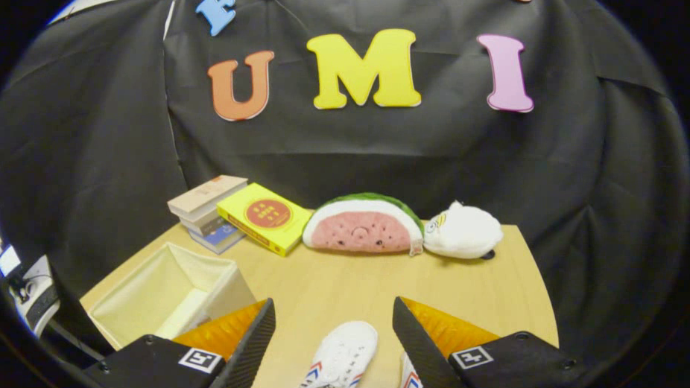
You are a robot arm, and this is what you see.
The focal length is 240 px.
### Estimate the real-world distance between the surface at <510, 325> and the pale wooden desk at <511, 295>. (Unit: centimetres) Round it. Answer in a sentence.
It comes to 9 centimeters.

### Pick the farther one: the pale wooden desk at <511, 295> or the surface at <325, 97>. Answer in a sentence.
It would be the surface at <325, 97>.

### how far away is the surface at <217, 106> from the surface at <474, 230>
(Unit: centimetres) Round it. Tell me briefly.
Around 107 centimeters, point to point.

